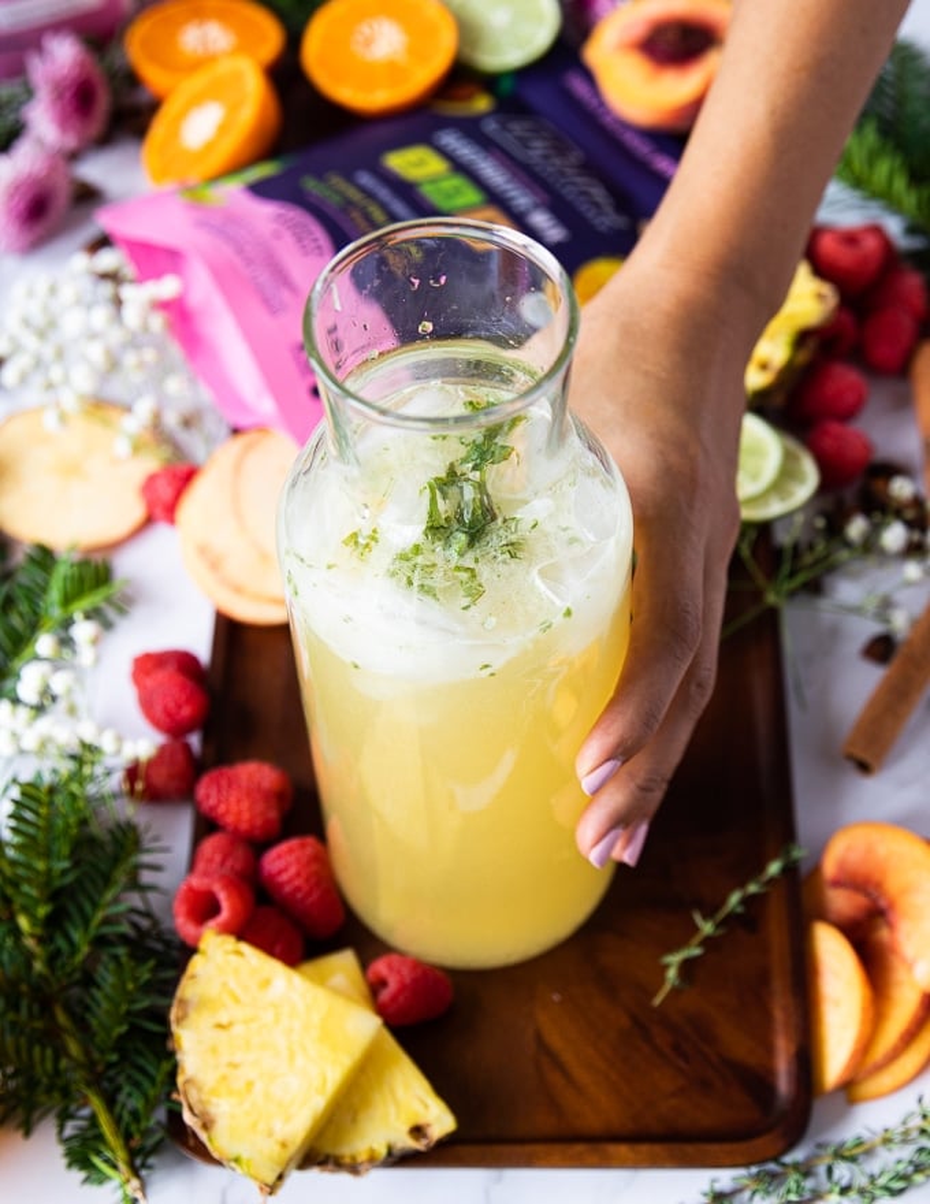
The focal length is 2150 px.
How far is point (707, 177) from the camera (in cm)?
62.4
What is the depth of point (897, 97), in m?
0.81
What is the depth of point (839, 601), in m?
0.72
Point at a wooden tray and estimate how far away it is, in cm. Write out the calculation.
Location: (603, 983)
Endpoints: (220, 621), (806, 1125)
Size in the image = √((806 - 220)² + (1125 - 621)²) = 773 px
Real size ≈ 22.5 cm
Distance = focal length · real size / size in the image = 2150 · 22.5 / 773 = 62.6 cm
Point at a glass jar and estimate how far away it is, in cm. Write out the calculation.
Location: (454, 591)
Endpoints: (438, 219), (465, 963)
Size in the image = √((465 - 438)² + (963 - 219)²) = 744 px
Real size ≈ 18.7 cm
Distance = focal length · real size / size in the image = 2150 · 18.7 / 744 = 54.0 cm
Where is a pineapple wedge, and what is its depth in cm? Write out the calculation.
Location: (261, 1055)
Endpoints: (242, 943), (278, 1186)
Size in the image = √((278 - 242)² + (1186 - 943)²) = 246 px
Real size ≈ 6.7 cm
Distance = focal length · real size / size in the image = 2150 · 6.7 / 246 = 58.6 cm
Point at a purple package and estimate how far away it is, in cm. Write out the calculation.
Location: (348, 200)
Endpoints: (142, 278), (663, 155)
Size in the image = √((663 - 142)² + (278 - 155)²) = 535 px
Real size ≈ 19.4 cm
Distance = focal length · real size / size in the image = 2150 · 19.4 / 535 = 78.0 cm
